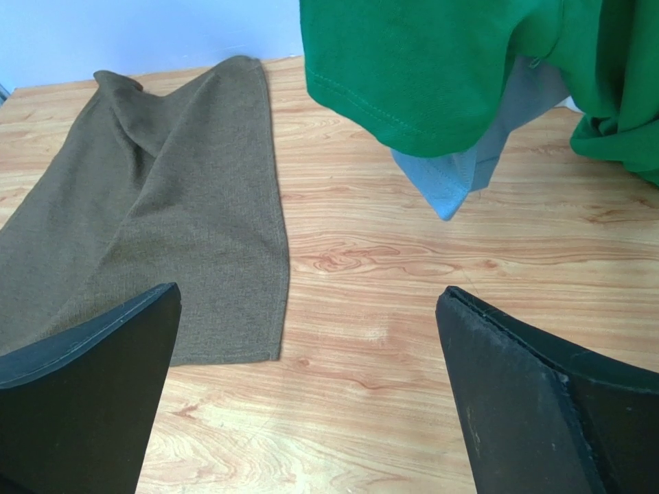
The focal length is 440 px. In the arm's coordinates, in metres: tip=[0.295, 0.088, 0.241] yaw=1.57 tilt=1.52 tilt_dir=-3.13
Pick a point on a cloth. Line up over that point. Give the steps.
Cloth: at (149, 211)
Going straight down, the gripper lands at: (389, 445)
Error right in the picture ≈ -0.248 m
Error up in the picture ≈ 0.267 m
Picture right, in the arm's axes = (cos(yaw), sin(yaw)) = (cos(1.57), sin(1.57)) = (0.001, 1.000)
Picture up, in the arm's axes = (-sin(yaw), cos(yaw)) = (-1.000, 0.001)
Move = error right × picture right + error up × picture up = -0.248 × (0.001, 1.000) + 0.267 × (-1.000, 0.001) = (-0.267, -0.248) m
Target = tip + move = (0.295, 0.088) + (-0.267, -0.248) = (0.028, -0.160) m
Length of the move = √((-0.267)² + (-0.248)²) = 0.364 m
Lined up to begin with (within 0.02 m)? 0.364 ≥ 0.02, so no
